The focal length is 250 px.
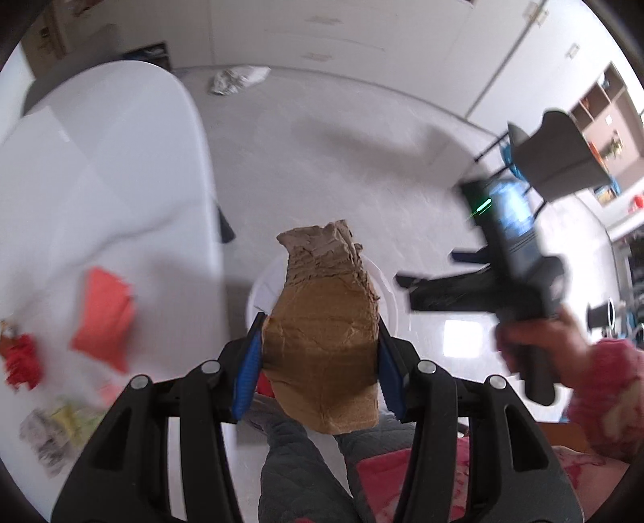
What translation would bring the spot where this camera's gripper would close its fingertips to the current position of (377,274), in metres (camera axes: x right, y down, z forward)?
(0.109, -0.014, 0.311)

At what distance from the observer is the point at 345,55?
1.213 m

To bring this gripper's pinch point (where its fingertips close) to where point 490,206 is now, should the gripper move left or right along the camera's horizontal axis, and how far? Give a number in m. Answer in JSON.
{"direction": "right", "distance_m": 0.123}

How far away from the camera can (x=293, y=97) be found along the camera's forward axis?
4.187ft

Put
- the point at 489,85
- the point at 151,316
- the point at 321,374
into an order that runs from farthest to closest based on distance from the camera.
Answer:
the point at 489,85 → the point at 151,316 → the point at 321,374

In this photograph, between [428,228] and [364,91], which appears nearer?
[428,228]

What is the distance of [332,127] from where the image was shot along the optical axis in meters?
1.226

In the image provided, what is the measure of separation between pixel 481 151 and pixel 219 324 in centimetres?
201.1

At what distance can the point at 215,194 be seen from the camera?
101.4 cm

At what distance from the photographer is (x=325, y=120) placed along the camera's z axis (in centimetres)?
123.8

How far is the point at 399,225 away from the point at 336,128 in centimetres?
65.1

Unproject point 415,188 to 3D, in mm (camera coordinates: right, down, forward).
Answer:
(509, -381, 1170)

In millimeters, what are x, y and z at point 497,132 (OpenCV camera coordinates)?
(1510, -1094, 1450)

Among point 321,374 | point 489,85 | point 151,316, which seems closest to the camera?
point 321,374

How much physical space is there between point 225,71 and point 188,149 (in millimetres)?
1670

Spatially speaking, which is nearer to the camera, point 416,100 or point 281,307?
point 281,307

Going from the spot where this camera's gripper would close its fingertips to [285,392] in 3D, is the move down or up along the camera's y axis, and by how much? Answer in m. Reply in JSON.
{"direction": "down", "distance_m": 0.019}

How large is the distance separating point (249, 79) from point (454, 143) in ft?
4.654

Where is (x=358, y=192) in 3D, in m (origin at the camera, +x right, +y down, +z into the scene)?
(0.191, -0.325, 1.107)

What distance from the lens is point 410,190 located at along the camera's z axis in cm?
115.9

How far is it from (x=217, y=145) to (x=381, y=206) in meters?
0.877

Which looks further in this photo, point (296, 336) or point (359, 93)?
point (359, 93)

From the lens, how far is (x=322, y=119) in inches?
48.69

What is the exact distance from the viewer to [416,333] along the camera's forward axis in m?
0.959

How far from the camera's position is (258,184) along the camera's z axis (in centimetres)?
105.4

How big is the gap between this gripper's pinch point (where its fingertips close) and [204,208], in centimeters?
13.6

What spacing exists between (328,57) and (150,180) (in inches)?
66.40
